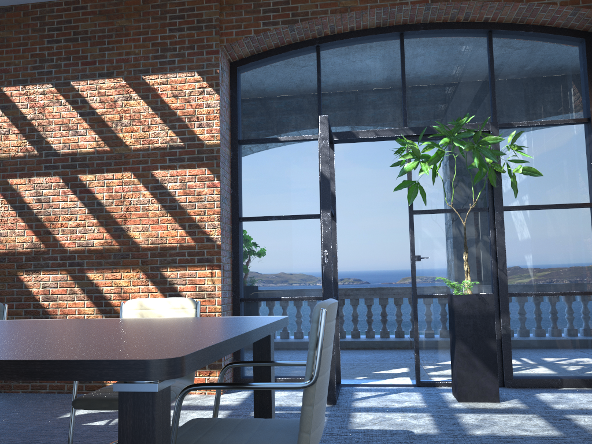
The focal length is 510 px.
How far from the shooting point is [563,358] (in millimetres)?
4798

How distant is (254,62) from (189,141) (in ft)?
3.82

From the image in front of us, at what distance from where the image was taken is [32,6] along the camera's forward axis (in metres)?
5.36

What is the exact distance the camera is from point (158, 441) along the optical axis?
1297 millimetres

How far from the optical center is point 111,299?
16.3 ft

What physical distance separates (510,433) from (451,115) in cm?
310

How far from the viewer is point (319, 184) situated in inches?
204

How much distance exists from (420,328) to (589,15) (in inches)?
129

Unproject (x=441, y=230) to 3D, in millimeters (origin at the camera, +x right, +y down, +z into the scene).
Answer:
(1434, -119, 5053)

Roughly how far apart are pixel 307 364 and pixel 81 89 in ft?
14.8

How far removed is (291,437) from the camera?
194cm

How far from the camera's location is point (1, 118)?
17.4 feet

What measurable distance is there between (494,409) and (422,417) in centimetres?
64

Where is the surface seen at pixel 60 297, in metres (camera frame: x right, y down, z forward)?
(-2.31, 0.54, 5.04)

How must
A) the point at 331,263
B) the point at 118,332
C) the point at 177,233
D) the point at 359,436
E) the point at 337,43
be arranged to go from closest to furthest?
the point at 118,332 < the point at 359,436 < the point at 331,263 < the point at 177,233 < the point at 337,43

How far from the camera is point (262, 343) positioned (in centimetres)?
281

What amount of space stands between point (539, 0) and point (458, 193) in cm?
187

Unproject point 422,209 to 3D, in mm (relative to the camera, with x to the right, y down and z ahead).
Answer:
(1262, -327, 5094)

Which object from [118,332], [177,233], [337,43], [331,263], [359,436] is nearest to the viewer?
[118,332]

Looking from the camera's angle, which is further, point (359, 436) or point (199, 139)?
point (199, 139)

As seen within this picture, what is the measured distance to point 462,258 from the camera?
16.4ft

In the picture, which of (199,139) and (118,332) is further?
(199,139)

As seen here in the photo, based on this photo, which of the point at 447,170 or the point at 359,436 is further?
the point at 447,170
